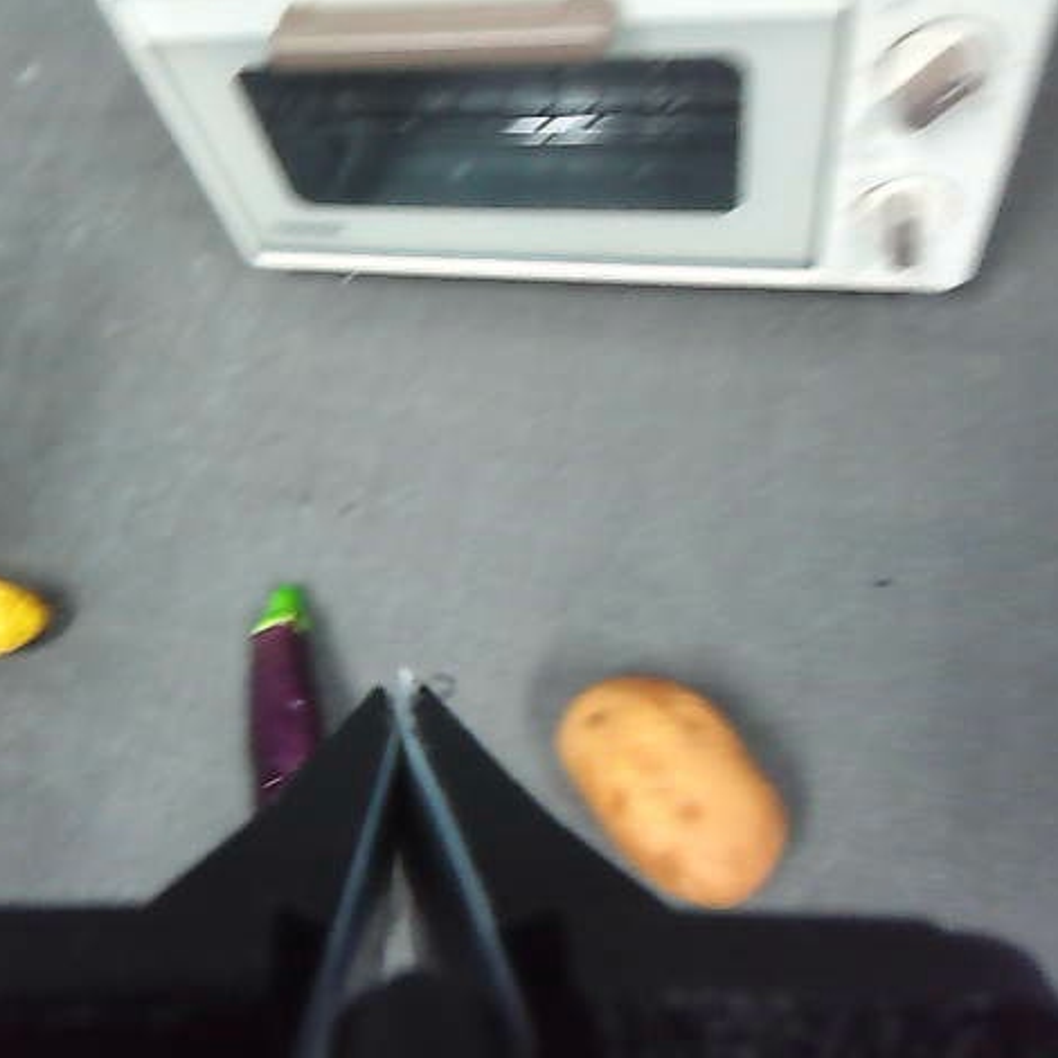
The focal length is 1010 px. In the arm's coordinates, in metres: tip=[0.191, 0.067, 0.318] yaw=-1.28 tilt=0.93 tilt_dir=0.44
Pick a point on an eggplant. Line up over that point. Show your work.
Eggplant: at (280, 701)
Going straight down, the gripper lands at: (552, 989)
Error right in the picture ≈ -0.107 m
Error up in the picture ≈ 0.110 m
Picture right, in the arm's axes = (cos(yaw), sin(yaw)) = (cos(-1.28), sin(-1.28)) = (0.287, -0.958)
Picture up, in the arm's axes = (-sin(yaw), cos(yaw)) = (0.958, 0.287)
Move = error right × picture right + error up × picture up = -0.107 × (0.287, -0.958) + 0.110 × (0.958, 0.287) = (0.075, 0.134) m
Goal = tip + move = (0.191, 0.067) + (0.075, 0.134) = (0.266, 0.201) m
Distance to move = √(0.075² + 0.134²) = 0.154 m
Lined up to begin with (within 0.02 m)? 0.154 ≥ 0.02, so no
